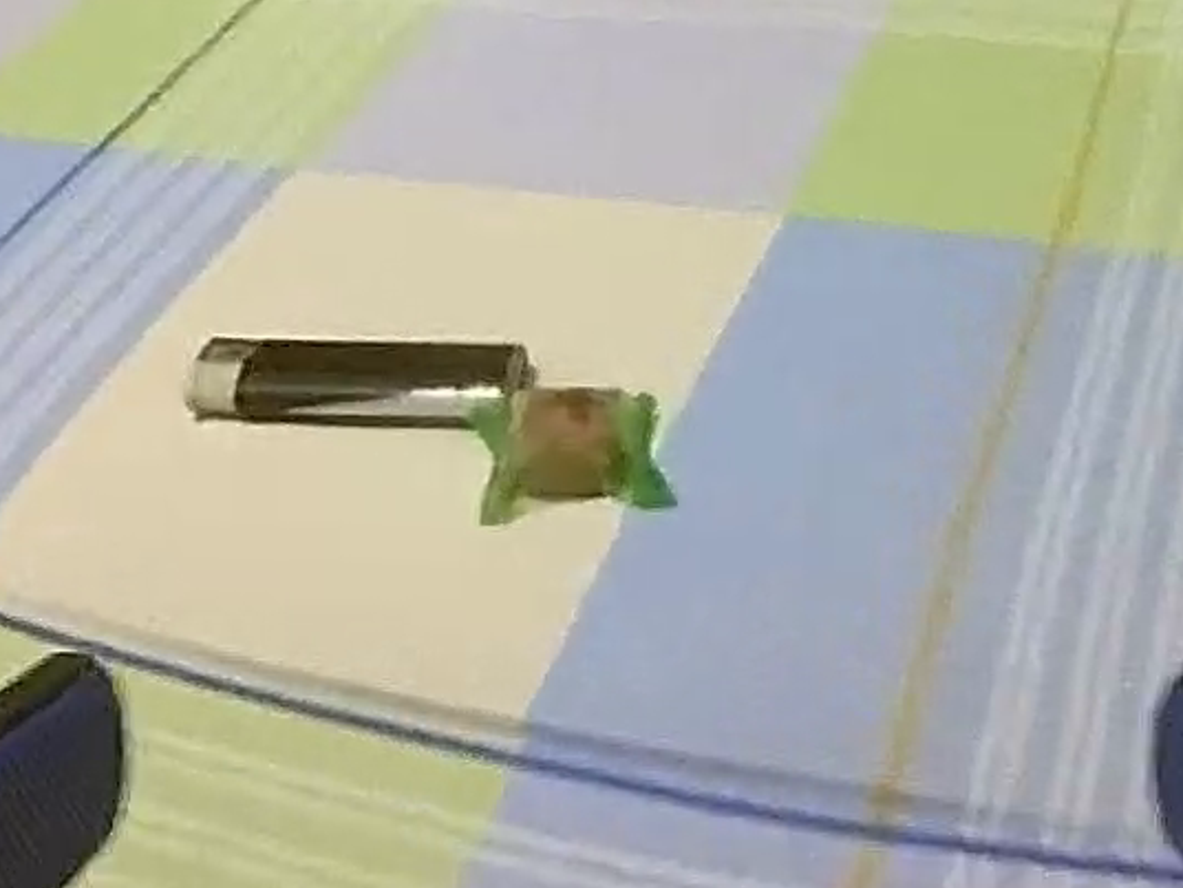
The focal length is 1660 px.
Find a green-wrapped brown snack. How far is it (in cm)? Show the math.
Pixel: (561, 440)
Edge pixels: (494, 457), (652, 442)
Size in the image = √((652 − 494)² + (457 − 442)²) = 159 px
Physical size ≈ 3.6 cm
Depth = focal length × physical size ÷ size in the image = 1660 × 3.6 ÷ 159 = 37.6 cm
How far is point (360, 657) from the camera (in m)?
0.332
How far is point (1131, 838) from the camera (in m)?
0.277
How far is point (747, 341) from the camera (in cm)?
39.9
